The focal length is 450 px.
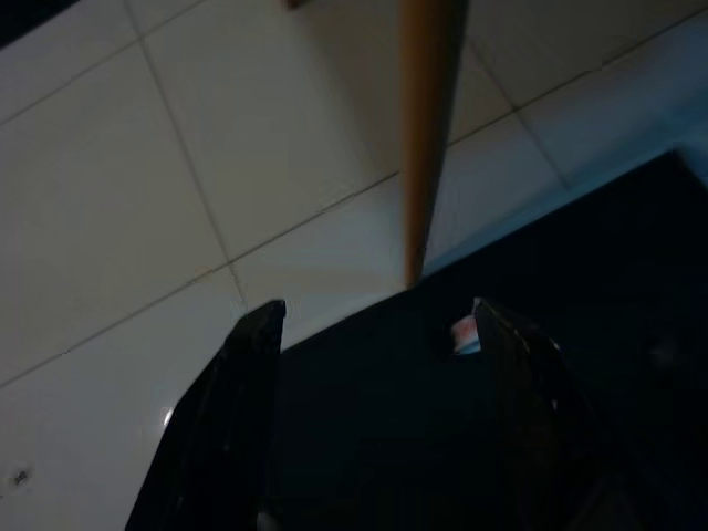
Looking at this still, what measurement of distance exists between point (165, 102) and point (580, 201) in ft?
2.394

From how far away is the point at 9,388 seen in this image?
776 millimetres

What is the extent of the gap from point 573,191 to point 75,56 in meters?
0.966

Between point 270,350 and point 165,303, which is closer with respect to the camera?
point 270,350

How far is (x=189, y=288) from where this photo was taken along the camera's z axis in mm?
730

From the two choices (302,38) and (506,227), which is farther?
(302,38)

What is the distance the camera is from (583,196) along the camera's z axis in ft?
1.844

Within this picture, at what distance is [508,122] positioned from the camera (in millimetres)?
630

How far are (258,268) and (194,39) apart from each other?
0.489 metres

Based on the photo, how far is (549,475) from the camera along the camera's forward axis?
0.238 feet

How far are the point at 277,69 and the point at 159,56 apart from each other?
0.820 ft

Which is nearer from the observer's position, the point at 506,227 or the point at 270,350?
the point at 270,350

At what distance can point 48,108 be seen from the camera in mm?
891

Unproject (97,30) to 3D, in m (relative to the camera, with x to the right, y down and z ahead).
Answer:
(-0.525, -0.482, 0.905)

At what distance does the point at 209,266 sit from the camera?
2.399ft

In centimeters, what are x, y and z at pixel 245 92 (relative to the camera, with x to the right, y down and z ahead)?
(-19.9, -31.3, 80.2)

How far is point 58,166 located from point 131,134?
0.533ft

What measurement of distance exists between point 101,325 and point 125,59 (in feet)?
1.718

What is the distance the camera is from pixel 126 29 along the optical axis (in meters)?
0.885

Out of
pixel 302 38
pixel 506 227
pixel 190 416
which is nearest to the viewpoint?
pixel 190 416

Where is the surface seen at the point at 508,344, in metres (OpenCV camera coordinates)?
(0.032, 0.016, 0.092)

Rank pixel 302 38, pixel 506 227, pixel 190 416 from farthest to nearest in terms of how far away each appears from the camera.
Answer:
pixel 302 38
pixel 506 227
pixel 190 416

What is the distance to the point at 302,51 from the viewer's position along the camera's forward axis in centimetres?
79.9
